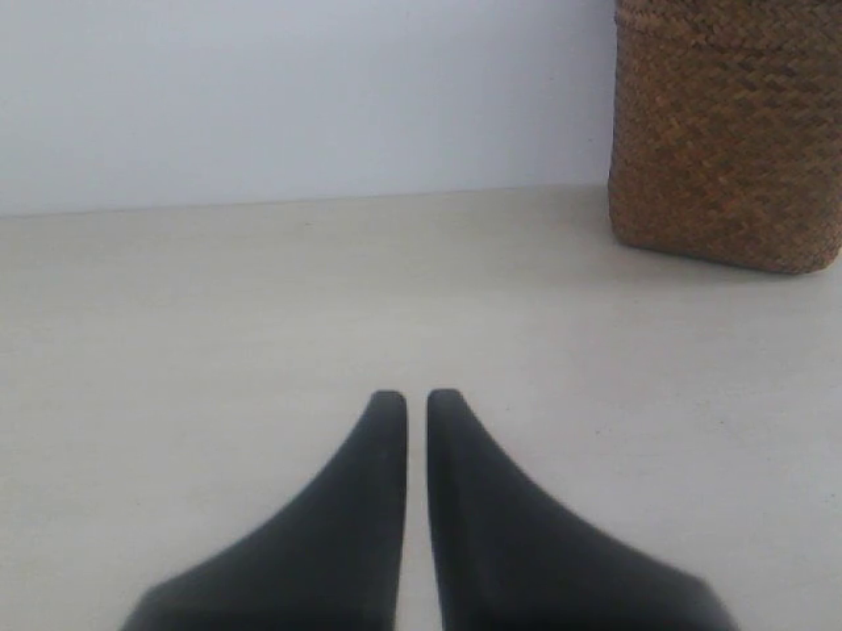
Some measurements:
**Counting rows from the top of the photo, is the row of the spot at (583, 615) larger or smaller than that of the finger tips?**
larger

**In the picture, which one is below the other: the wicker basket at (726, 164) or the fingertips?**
the fingertips

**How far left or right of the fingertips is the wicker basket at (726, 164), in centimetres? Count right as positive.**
22.0

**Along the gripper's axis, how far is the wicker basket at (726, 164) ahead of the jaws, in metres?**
0.369

